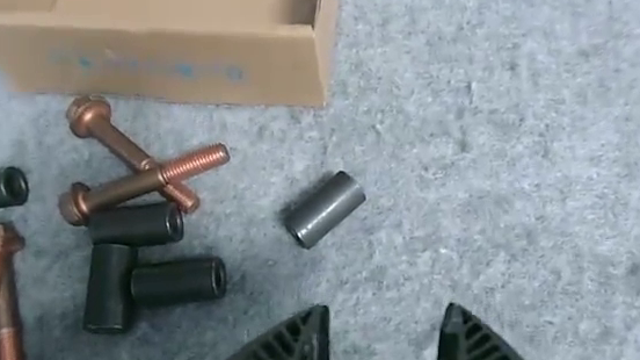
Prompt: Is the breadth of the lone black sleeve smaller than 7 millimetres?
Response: no

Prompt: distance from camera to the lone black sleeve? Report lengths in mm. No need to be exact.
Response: 219 millimetres

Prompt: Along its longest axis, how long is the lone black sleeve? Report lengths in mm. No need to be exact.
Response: 36 millimetres

